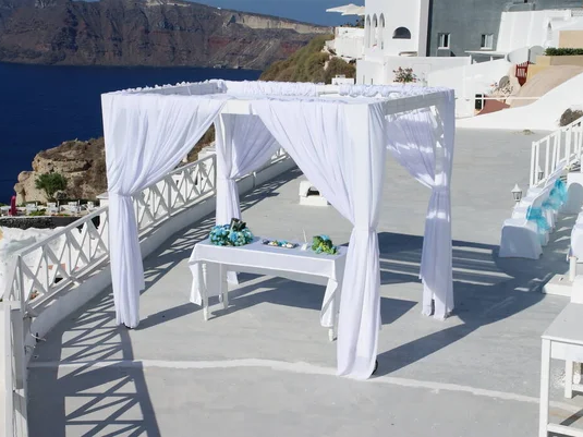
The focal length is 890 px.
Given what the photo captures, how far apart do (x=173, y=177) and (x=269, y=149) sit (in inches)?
114

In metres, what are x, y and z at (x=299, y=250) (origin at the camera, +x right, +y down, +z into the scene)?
(0.07, 0.29, 8.17)

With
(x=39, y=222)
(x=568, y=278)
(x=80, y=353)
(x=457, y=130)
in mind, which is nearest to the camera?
(x=80, y=353)

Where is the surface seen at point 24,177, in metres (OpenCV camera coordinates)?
(-13.92, -2.16, 46.41)

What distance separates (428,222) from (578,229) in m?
2.44

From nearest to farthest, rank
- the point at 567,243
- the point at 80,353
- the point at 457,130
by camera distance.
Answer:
the point at 80,353 → the point at 567,243 → the point at 457,130

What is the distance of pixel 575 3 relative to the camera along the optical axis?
3802cm

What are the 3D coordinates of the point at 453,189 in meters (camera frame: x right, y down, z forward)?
(2.62, -0.48, 14.45)

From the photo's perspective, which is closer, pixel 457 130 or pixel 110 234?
pixel 110 234

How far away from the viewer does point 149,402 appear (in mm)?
6717

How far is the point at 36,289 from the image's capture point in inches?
336

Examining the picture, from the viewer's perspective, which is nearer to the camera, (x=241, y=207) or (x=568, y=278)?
(x=568, y=278)

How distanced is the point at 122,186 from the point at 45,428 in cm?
267

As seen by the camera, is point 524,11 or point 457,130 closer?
point 457,130

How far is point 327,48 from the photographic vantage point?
6503 centimetres

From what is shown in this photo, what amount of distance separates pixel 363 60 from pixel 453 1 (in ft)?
16.0

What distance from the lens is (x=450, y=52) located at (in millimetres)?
41100

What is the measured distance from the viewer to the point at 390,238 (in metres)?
11.4

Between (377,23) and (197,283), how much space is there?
3710 cm

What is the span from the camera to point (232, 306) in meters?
8.92

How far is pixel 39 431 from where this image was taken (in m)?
6.26

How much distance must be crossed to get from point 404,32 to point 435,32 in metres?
1.93

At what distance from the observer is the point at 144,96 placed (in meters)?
8.04
